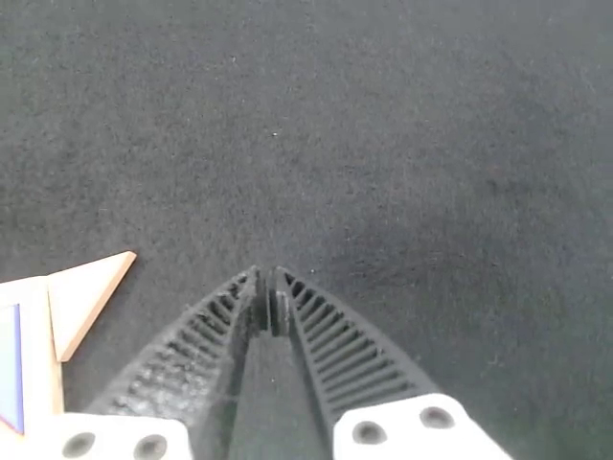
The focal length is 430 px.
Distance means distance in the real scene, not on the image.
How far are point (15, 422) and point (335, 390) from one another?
0.141 m

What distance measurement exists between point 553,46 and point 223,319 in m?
0.208

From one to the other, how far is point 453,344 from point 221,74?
0.162 meters

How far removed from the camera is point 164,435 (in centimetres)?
7.3

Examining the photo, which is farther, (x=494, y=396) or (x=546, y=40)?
(x=546, y=40)

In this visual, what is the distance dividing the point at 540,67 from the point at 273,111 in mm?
130

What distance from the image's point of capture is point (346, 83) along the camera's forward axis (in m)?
0.210

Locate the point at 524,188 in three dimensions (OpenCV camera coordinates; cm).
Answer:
(9.8, -1.5, 19.2)

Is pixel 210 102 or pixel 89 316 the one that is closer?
pixel 89 316

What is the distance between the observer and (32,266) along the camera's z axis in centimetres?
18.6

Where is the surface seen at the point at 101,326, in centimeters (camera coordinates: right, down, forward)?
(-8.1, 4.2, 17.7)

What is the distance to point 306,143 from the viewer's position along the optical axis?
0.201 m

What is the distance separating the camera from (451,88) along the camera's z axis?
0.681 feet

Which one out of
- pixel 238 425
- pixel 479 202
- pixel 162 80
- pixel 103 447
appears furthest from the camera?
pixel 162 80

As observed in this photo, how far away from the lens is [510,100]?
0.672 ft

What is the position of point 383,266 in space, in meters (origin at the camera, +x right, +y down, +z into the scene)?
(0.035, 0.018, 0.183)

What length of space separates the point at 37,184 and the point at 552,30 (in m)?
0.256

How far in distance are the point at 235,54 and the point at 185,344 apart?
163 mm

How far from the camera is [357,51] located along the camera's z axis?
21.6 centimetres

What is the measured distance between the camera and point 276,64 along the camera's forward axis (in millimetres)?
215

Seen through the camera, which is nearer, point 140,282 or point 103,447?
point 103,447

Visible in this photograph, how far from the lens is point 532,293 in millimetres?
179

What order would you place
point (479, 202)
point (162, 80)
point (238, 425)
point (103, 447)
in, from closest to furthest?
point (103, 447)
point (238, 425)
point (479, 202)
point (162, 80)
